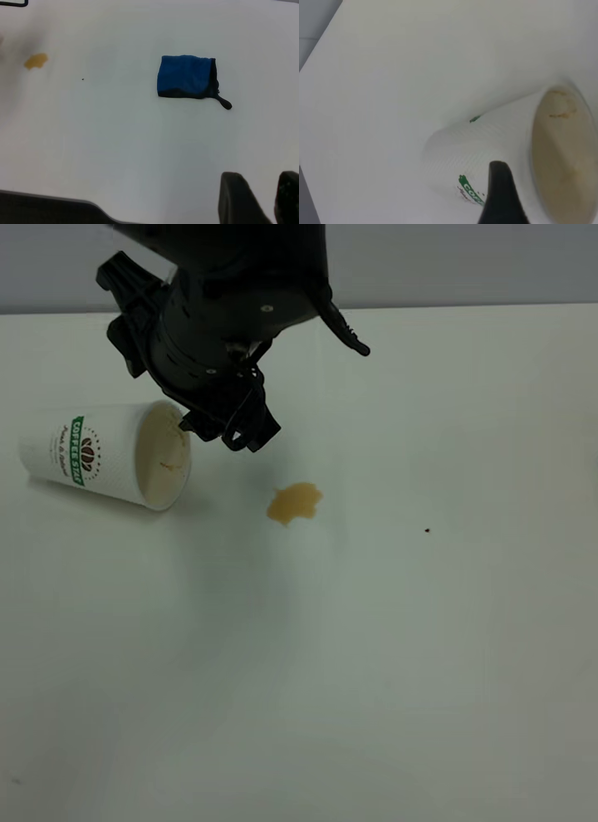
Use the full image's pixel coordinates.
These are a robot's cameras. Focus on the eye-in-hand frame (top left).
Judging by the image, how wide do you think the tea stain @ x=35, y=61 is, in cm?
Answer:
Around 4.9 cm across.
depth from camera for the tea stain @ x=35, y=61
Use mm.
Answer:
It's about 621 mm away.
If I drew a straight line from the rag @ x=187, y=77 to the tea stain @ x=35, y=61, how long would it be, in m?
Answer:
Somewhere around 0.328 m.
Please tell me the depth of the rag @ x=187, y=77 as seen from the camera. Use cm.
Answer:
That's 58.6 cm.
